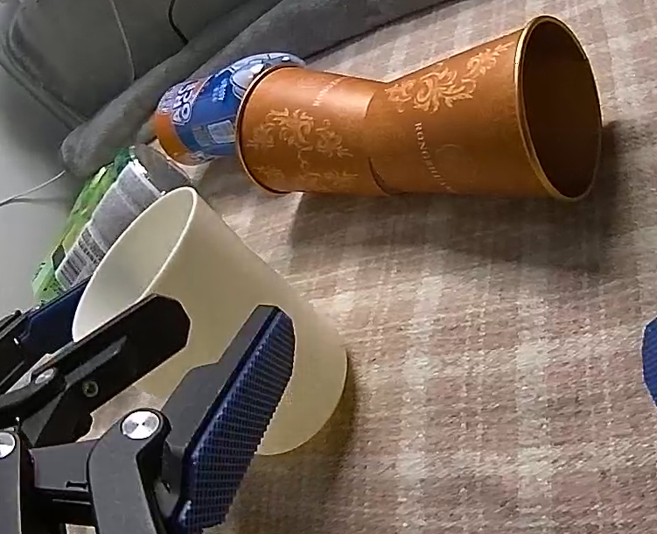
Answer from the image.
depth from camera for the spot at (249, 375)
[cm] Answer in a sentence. The distance between the lens and the spot at (249, 375) is 10.3 cm.
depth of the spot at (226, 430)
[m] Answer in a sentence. The spot at (226, 430) appears at a camera distance of 0.091 m.
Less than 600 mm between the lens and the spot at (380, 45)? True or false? true
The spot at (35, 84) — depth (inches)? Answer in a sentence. In camera coordinates, the spot at (35, 84) has a depth of 22.8 in.
